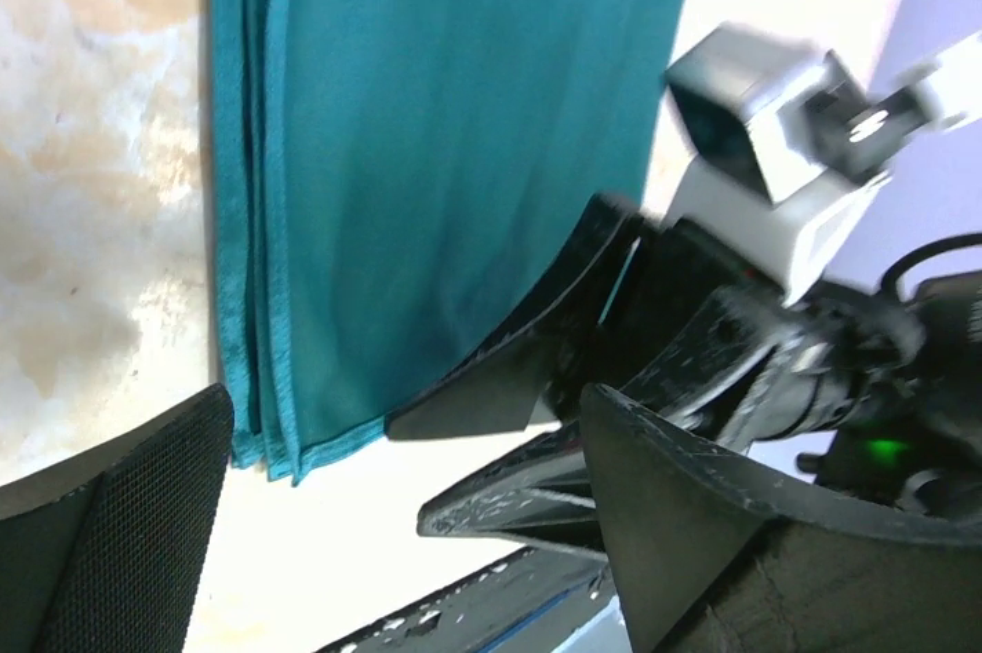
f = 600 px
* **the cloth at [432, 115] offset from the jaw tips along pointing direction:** 4.3 in
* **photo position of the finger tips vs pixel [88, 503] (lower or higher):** higher
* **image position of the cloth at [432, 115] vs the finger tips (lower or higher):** higher
